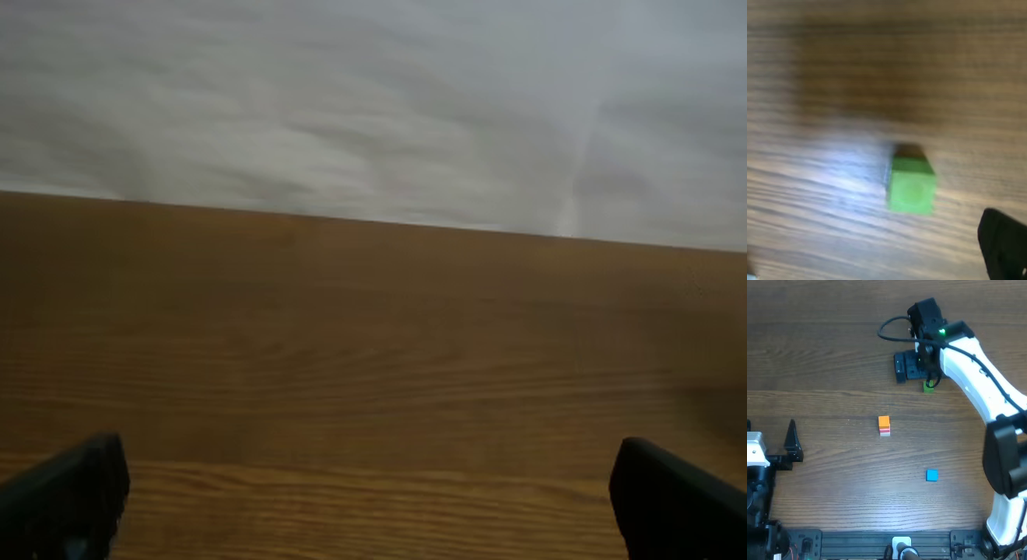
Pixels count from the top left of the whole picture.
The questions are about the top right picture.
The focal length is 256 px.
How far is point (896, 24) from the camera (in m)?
0.159
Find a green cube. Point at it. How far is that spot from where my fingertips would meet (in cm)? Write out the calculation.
Where the fingertips would meet: at (853, 220), depth ≈ 9.9 cm
Green cube: at (911, 185), depth ≈ 15.4 cm
Ahead = object depth − fingertip depth = 15.4 − 9.9 = 5.5 cm
Right of the fingertips ≈ 3.5 cm
Down from the fingertips ≈ -0.5 cm
Straight-line distance = √(ahead² + right² + down²) = √(5.5² + 3.5² + (-0.5)²) = 6.5 cm
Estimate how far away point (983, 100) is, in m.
0.164
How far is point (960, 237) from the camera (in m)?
0.185
